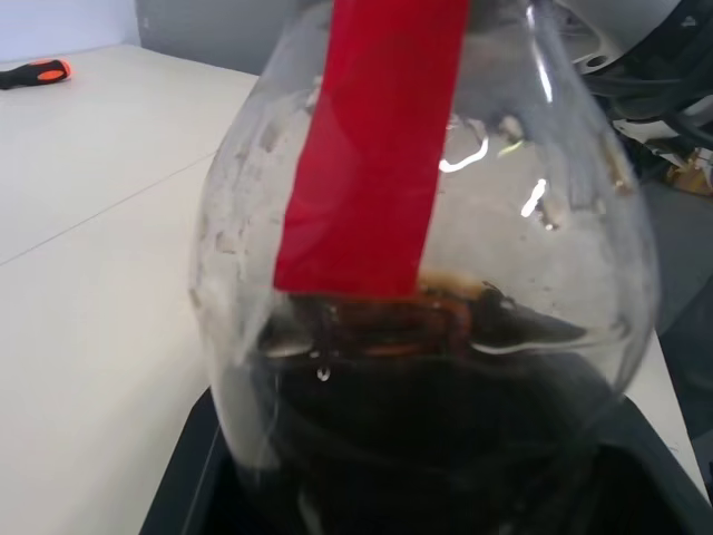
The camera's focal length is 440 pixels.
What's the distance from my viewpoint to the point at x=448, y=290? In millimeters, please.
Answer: about 138mm
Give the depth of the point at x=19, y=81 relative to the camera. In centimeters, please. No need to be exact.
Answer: about 53cm
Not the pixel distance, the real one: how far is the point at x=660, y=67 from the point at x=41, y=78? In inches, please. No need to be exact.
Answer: about 26in
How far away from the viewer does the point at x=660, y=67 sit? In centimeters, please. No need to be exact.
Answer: about 21cm
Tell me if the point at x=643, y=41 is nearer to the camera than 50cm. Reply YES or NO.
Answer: YES
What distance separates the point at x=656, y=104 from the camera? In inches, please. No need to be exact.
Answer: about 9in
